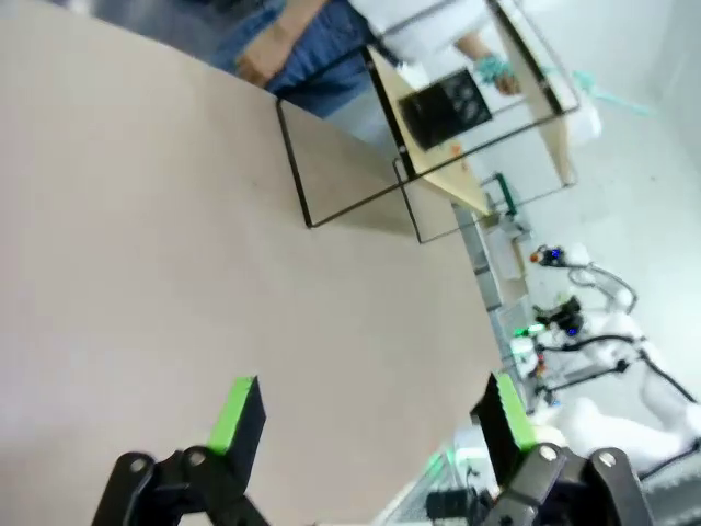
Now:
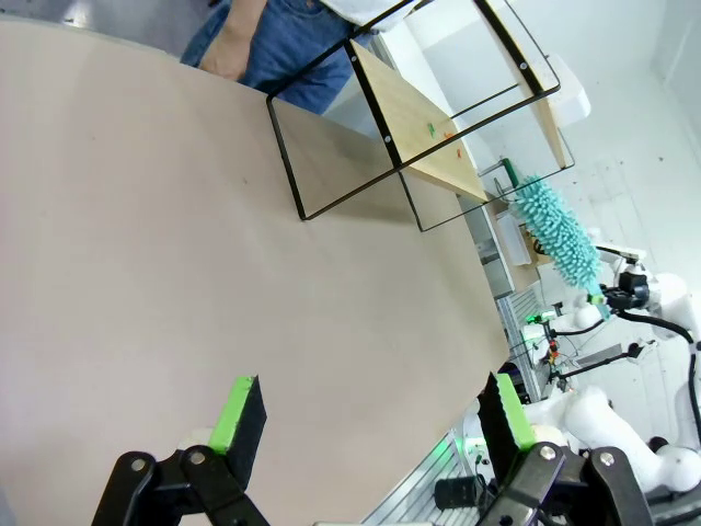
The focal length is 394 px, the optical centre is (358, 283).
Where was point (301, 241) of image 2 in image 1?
[306, 248]
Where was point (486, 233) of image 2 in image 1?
[478, 247]
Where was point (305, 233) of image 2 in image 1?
[309, 240]
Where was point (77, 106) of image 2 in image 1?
[90, 96]
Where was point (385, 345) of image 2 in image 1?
[385, 356]
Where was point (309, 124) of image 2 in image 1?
[316, 130]
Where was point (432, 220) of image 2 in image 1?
[430, 233]
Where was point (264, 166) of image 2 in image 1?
[273, 170]
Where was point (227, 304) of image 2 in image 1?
[236, 309]
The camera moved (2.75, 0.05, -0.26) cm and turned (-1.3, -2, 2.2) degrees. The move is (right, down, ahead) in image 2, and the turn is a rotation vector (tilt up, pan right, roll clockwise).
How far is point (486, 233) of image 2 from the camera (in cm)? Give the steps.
Match in image 1: (478, 247)
Lens distortion: small
Corrected for the turn = (478, 247) rotated by (1.3, 2, -2.2) degrees = (492, 233)
Disparity in x = 492 - 486 = 6 px, too small to triangulate
Depth by eye ≈ 217.5 cm
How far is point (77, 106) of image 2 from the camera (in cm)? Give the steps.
Match in image 1: (90, 96)
Lens distortion: too large to triangulate
Depth by eye ≈ 30.6 cm
